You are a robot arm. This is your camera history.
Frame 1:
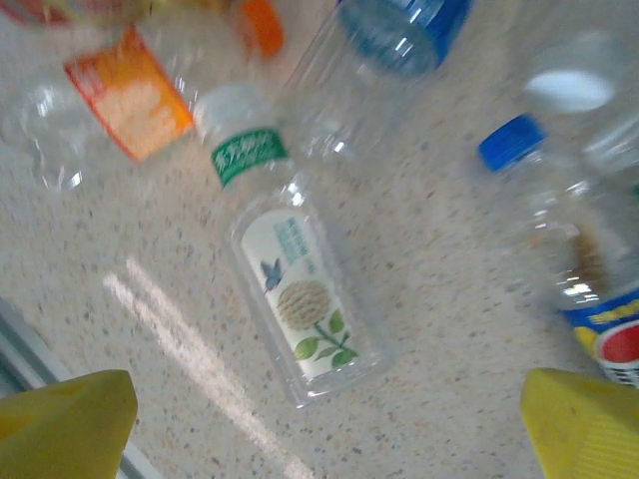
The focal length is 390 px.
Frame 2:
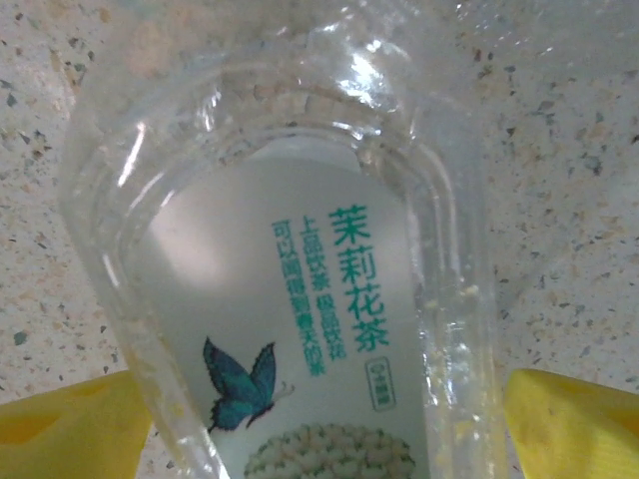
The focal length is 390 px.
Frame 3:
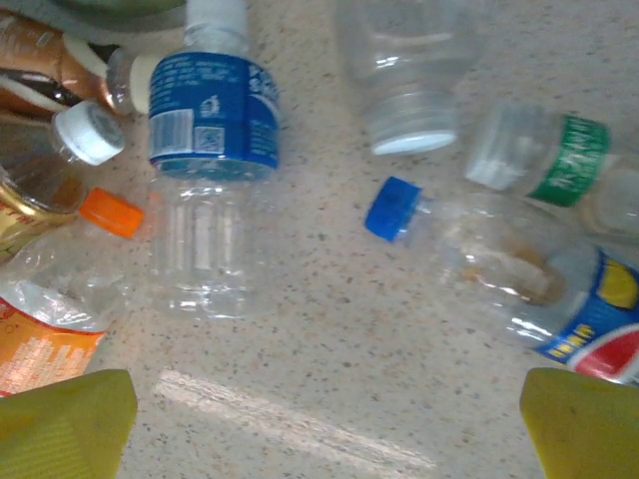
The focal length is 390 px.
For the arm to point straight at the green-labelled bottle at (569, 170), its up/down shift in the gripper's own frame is 28 mm up.
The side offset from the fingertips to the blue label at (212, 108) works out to 49 mm left.
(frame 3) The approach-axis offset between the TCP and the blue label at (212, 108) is 108 mm.
